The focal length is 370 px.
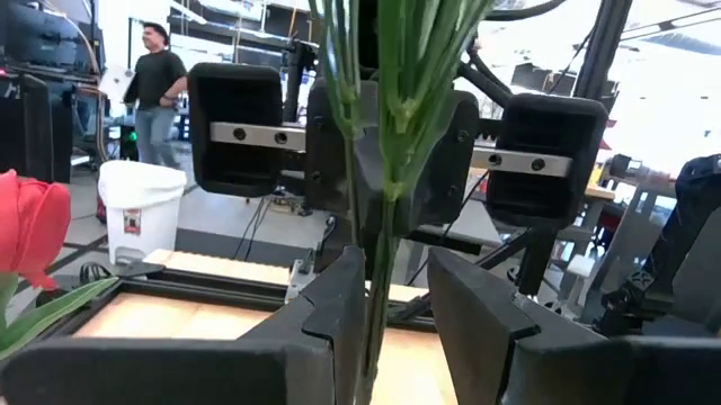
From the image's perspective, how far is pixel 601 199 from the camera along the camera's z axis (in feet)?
8.117

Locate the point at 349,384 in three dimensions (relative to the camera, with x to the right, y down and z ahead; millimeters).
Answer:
(-3, 39, 80)

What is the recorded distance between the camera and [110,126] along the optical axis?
4.002 metres

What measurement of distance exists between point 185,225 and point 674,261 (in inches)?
126.01

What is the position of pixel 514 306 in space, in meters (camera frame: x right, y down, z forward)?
(0.028, 0.019, 0.069)

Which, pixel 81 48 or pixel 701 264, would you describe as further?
pixel 81 48

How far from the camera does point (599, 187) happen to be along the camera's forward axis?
2.655 metres

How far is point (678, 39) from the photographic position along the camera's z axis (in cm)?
326.4

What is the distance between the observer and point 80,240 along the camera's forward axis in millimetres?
2512

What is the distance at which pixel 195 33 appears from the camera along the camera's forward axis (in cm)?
416.4

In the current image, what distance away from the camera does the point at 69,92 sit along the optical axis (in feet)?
10.625

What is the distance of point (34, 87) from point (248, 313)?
305.0 cm

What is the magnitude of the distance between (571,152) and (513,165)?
1.10 inches

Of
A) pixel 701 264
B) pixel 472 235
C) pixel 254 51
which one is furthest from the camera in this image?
pixel 254 51

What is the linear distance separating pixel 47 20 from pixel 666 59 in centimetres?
560.0

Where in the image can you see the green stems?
(383, 134)

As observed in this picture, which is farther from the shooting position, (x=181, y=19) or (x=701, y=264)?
(x=181, y=19)

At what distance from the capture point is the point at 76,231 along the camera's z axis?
8.591ft
